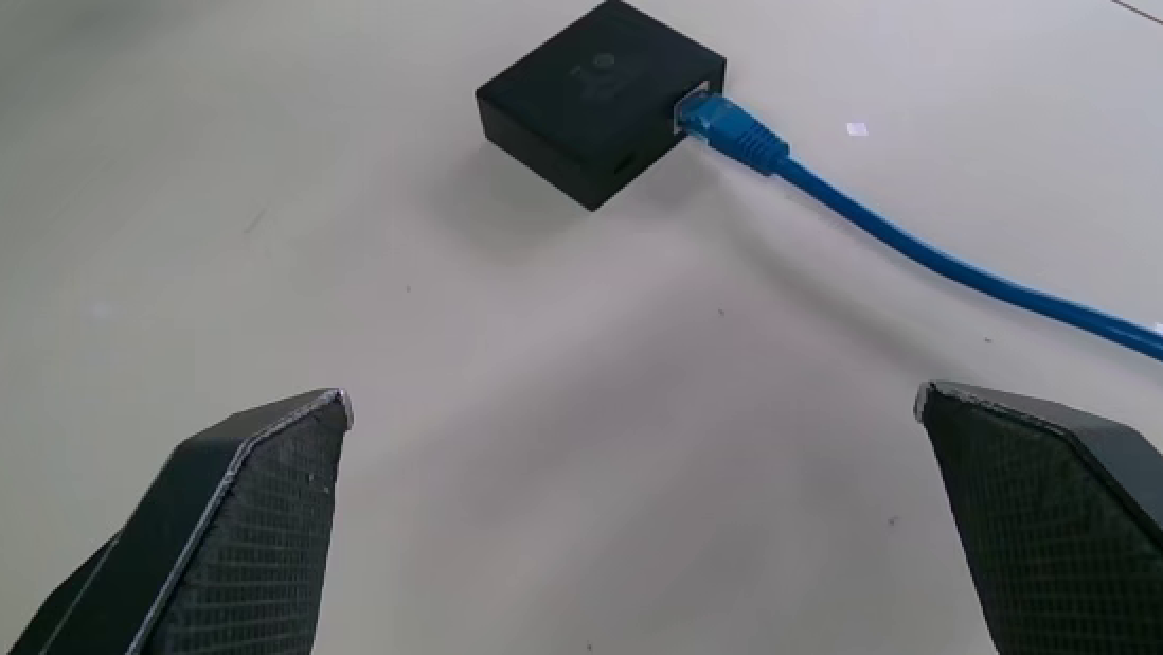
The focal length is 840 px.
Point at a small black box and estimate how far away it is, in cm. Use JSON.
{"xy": [583, 109], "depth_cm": 20.9}
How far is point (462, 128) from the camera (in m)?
0.230
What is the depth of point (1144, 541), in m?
0.064
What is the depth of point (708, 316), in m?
0.188
